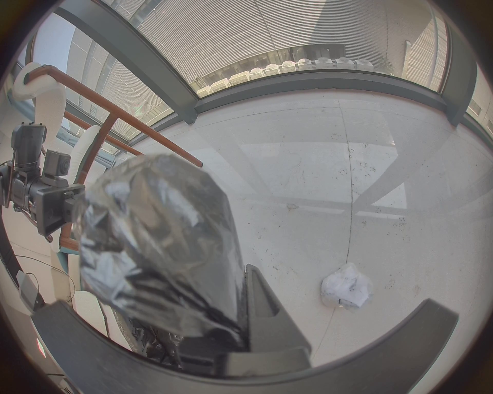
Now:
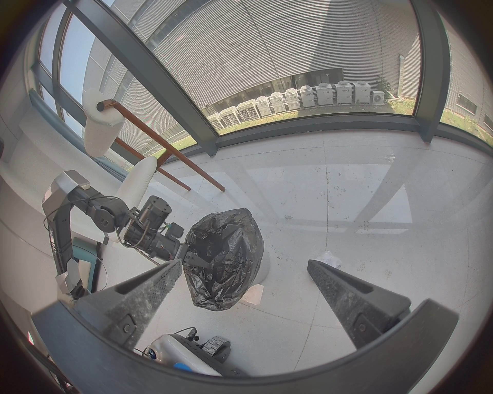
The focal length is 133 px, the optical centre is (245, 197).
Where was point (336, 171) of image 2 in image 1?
[361, 140]
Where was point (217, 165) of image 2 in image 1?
[197, 134]
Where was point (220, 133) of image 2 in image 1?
[201, 95]
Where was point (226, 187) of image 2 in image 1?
[204, 161]
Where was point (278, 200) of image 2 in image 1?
[276, 179]
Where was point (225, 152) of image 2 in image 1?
[207, 117]
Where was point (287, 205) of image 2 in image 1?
[290, 187]
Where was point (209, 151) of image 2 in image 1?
[188, 118]
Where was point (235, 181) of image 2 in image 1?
[216, 153]
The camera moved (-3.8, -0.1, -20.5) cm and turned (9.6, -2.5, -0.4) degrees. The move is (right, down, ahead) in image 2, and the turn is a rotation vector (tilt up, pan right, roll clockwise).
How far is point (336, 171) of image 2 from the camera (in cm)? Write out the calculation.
In image 1: (361, 140)
Lens distortion: too large to triangulate
Estimated depth ≈ 52.4 cm
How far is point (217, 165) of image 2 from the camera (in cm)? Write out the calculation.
In image 1: (197, 134)
Lens distortion: too large to triangulate
Estimated depth ≈ 94.0 cm
